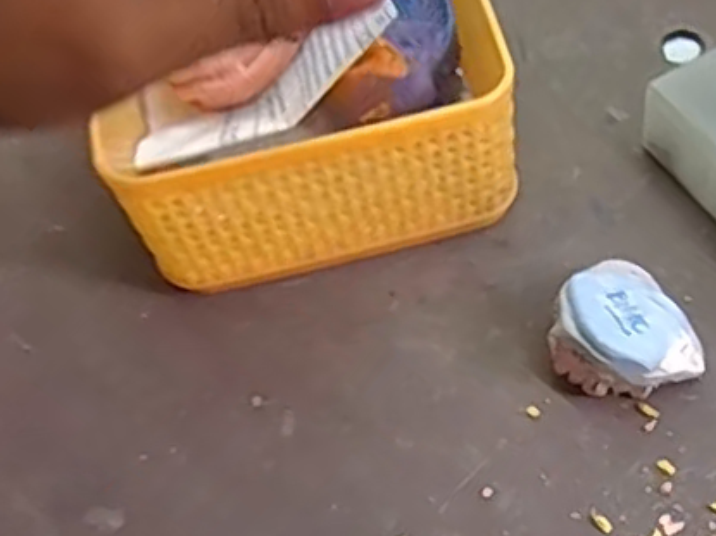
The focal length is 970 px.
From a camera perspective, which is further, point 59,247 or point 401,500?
point 59,247

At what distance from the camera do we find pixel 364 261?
1.142ft

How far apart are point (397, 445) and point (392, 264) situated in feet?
0.23

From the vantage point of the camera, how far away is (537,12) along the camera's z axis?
15.94 inches

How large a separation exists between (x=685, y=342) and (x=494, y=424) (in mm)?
67

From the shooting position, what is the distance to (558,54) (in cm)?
39.3

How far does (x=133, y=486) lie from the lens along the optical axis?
0.32m

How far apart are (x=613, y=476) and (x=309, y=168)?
0.13 m

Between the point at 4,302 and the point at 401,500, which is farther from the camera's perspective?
the point at 4,302

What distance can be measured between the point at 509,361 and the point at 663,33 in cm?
16.6

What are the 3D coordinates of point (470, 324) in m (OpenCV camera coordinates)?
(0.038, 0.020, 0.328)

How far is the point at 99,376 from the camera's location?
34.0 cm

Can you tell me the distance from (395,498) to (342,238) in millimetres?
92

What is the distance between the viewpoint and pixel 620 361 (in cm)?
28.8

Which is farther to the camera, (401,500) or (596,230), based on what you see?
(596,230)

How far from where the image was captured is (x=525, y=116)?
1.225ft

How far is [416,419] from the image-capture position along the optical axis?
311mm

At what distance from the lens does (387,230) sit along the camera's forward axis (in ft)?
1.11

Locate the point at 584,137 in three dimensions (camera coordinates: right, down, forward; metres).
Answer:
(0.087, -0.051, 0.367)

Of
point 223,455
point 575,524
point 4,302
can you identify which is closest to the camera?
point 575,524

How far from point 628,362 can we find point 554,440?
3.5cm

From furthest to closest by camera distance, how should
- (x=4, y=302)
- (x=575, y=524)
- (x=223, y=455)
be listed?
(x=4, y=302) > (x=223, y=455) > (x=575, y=524)

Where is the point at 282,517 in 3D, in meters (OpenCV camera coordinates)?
(-0.023, 0.077, 0.301)
